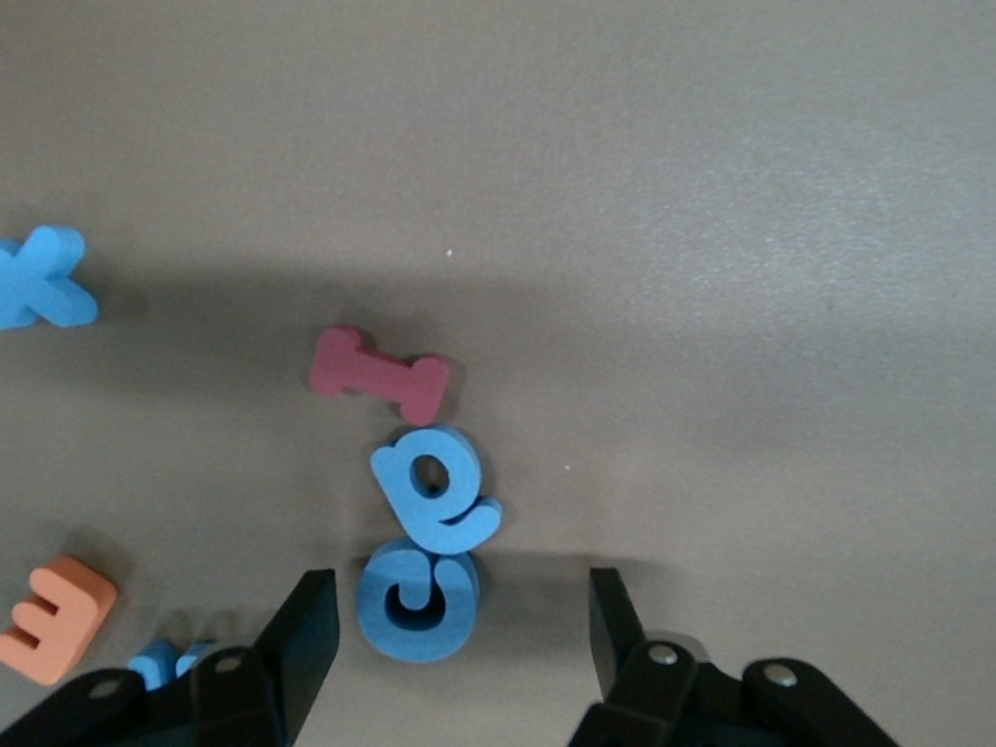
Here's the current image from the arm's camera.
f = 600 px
sideways alignment to the orange letter: Left 0.11 meters.
